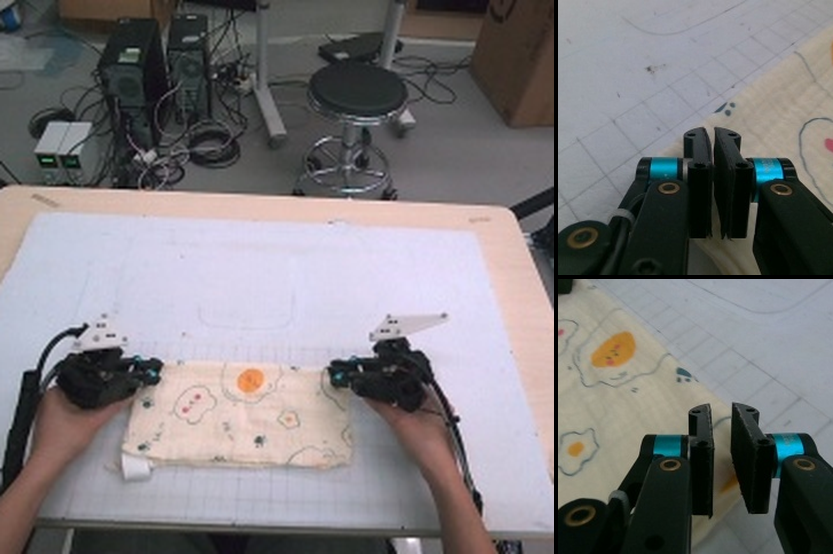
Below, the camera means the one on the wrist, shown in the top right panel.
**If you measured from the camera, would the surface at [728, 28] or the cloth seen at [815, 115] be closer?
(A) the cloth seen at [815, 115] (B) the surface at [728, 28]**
(A) the cloth seen at [815, 115]

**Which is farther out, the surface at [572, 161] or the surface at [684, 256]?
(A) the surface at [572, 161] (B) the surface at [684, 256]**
(A) the surface at [572, 161]

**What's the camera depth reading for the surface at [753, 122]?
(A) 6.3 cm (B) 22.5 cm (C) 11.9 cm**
(C) 11.9 cm

